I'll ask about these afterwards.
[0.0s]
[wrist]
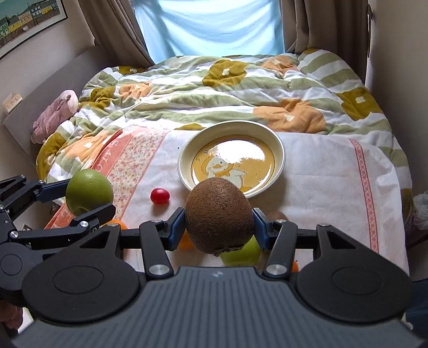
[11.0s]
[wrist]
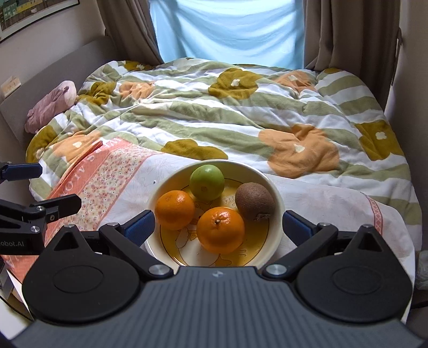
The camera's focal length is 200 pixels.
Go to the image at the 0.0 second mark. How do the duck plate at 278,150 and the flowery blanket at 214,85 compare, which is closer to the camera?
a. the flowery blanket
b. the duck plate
b

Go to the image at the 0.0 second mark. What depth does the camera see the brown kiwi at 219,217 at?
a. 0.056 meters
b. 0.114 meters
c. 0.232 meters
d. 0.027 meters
b

